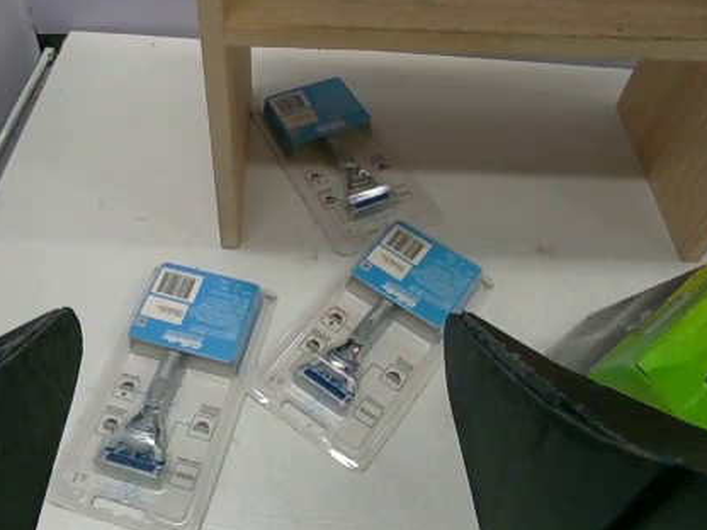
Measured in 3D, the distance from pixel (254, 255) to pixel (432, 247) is fourteen centimetres.
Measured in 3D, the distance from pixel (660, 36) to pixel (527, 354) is thirty-six centimetres.
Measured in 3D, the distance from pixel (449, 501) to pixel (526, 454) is thirty-six centimetres.
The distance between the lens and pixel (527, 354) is twelve centimetres.
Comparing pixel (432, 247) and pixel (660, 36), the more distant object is pixel (432, 247).
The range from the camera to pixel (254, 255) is fifty-five centimetres.
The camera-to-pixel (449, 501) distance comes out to forty-five centimetres.
